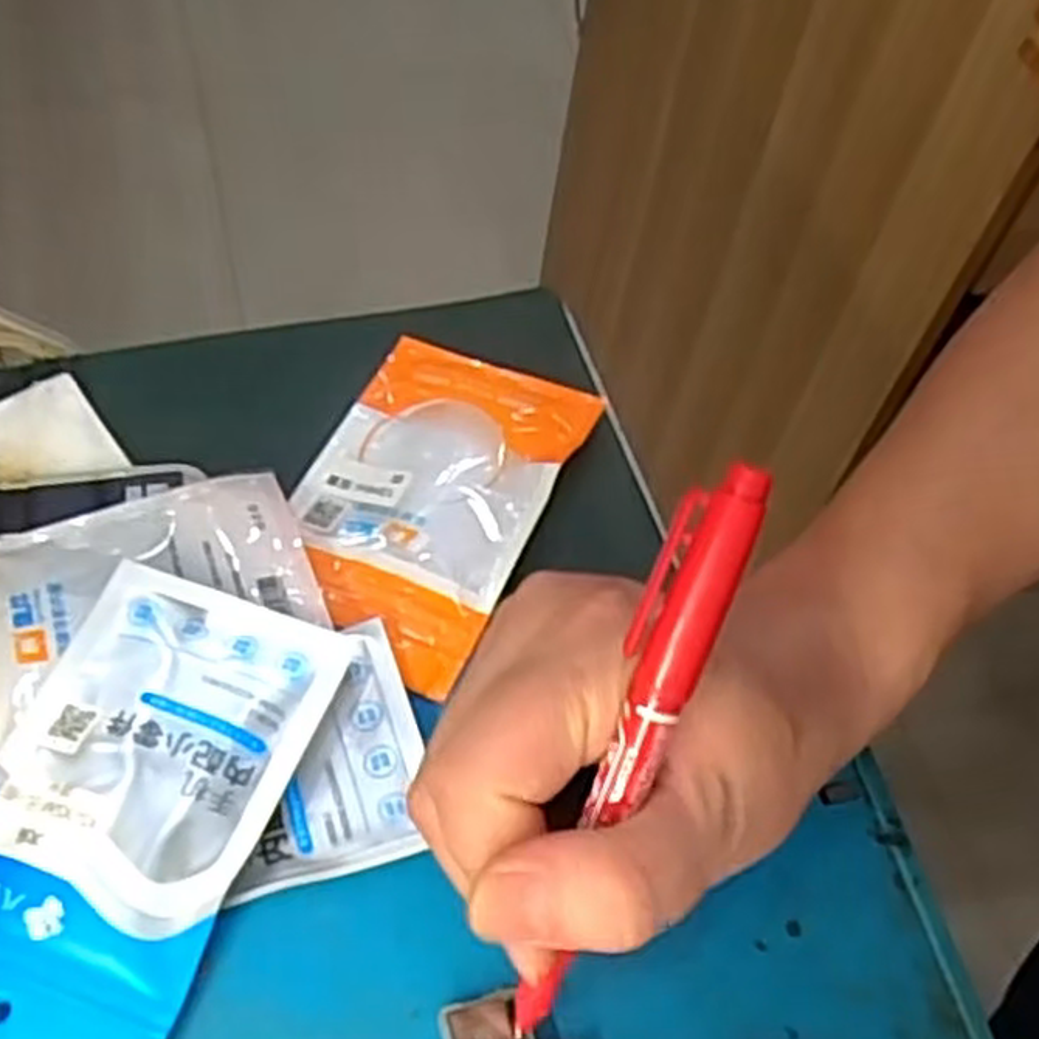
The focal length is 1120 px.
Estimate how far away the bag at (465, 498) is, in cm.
34.6
